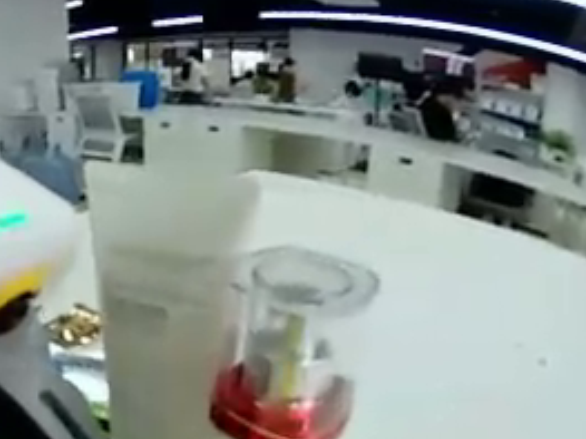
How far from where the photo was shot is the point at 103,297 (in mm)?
146

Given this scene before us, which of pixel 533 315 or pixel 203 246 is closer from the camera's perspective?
pixel 203 246

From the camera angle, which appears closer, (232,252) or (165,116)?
(232,252)

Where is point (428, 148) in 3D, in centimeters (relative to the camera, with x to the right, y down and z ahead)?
(79.1, -42.0, 258.7)

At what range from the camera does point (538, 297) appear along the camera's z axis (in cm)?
60.2

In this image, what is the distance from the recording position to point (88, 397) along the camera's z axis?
0.284 metres

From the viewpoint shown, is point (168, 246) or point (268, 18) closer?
point (168, 246)

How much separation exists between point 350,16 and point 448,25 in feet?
4.027

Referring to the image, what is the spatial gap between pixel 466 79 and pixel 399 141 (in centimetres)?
235.2

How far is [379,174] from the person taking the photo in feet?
7.654

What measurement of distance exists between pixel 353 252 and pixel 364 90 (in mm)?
4758

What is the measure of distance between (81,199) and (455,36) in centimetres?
476.5

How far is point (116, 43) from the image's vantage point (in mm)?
5109

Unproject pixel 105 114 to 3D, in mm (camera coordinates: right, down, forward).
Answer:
(-1336, -822, 3240)

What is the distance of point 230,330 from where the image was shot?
136mm

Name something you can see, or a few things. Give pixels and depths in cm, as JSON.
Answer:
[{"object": "red-collared bottle", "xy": [290, 362], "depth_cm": 12.1}]

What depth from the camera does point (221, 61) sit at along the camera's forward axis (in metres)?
5.404

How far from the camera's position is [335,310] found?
0.118 metres
